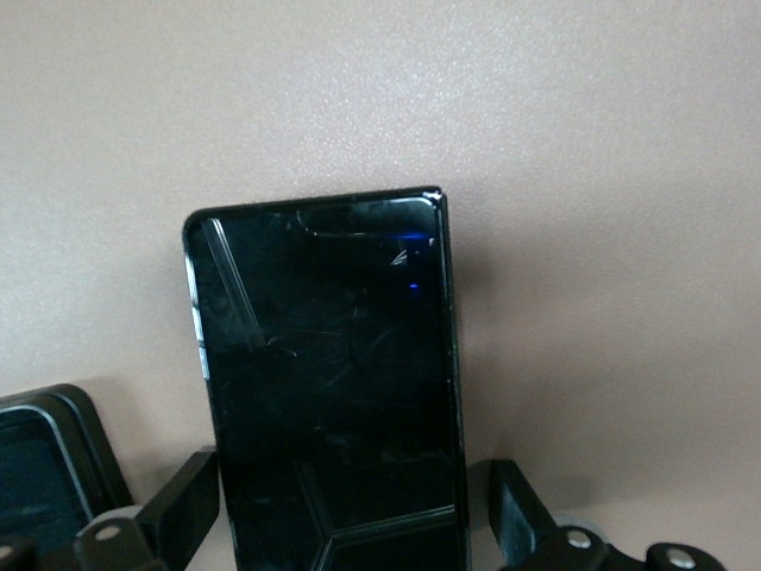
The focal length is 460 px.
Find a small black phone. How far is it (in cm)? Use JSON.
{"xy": [48, 458], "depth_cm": 13.4}
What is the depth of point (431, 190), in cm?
11.4
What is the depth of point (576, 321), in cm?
13.0
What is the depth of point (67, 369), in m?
0.145
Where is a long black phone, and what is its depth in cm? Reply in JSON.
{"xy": [327, 381], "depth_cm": 12.3}
